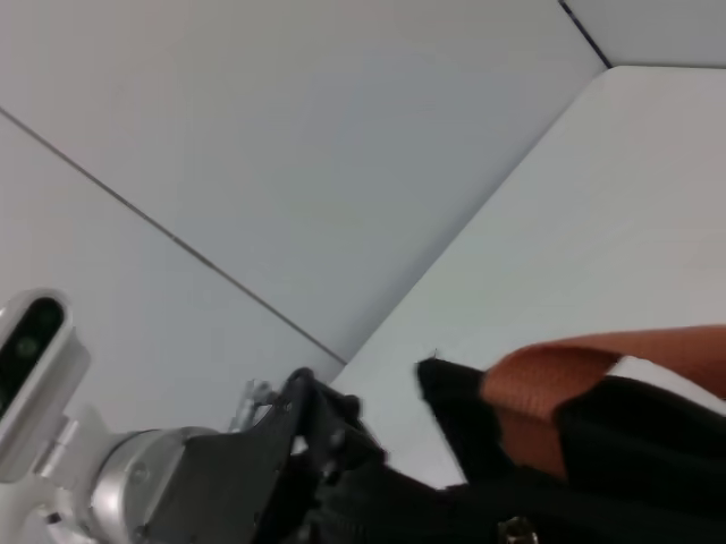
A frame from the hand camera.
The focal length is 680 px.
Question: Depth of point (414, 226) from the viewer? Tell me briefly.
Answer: Point (414, 226) sits about 0.695 m away.

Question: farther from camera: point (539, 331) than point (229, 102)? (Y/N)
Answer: N

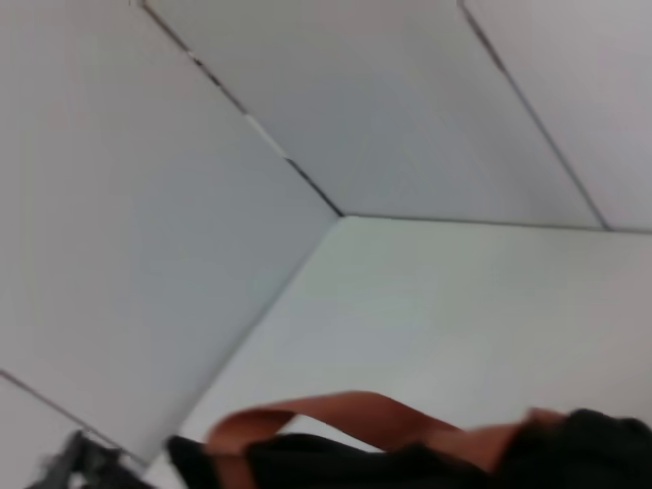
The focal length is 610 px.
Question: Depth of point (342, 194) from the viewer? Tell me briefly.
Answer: Point (342, 194) sits about 0.788 m away.

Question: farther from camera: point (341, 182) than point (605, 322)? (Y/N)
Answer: Y

